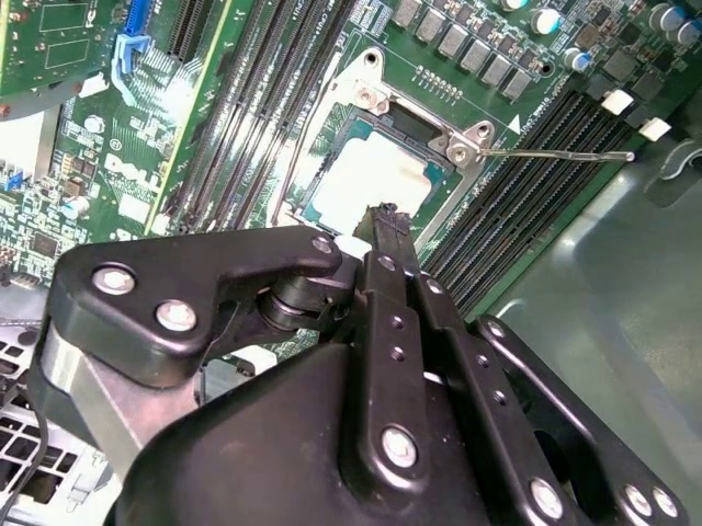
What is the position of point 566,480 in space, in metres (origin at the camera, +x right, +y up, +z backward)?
(0.047, -0.048, -0.093)

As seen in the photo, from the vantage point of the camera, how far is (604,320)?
0.169 m

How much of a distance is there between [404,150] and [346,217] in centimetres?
4.0

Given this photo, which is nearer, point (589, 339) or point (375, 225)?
point (375, 225)

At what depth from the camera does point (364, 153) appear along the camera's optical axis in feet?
0.605

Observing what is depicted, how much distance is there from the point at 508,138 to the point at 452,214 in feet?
0.136

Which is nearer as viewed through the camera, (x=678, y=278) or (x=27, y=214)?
(x=678, y=278)

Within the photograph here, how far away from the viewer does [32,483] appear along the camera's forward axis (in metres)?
0.223

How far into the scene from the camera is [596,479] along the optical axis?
0.084 m

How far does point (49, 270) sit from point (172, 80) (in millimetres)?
132

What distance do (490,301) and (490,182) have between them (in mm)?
68

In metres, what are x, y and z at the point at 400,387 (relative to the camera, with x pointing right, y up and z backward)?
(0.009, -0.022, -0.075)

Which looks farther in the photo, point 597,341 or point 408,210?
point 408,210

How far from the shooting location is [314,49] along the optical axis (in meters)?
0.170

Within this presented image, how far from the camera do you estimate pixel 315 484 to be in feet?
0.193

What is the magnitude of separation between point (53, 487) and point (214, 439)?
238mm

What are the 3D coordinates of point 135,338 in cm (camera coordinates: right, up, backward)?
(-3.2, -1.1, -6.4)

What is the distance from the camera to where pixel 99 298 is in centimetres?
6.5

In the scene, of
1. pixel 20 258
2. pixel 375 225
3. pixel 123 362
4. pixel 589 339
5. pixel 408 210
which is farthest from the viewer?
pixel 20 258

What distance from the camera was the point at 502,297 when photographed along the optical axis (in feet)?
0.750

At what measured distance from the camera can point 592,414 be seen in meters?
0.101

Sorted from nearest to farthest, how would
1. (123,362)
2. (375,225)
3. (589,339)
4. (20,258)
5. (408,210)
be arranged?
(123,362), (375,225), (589,339), (408,210), (20,258)

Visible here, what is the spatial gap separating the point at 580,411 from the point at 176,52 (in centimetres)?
17.8
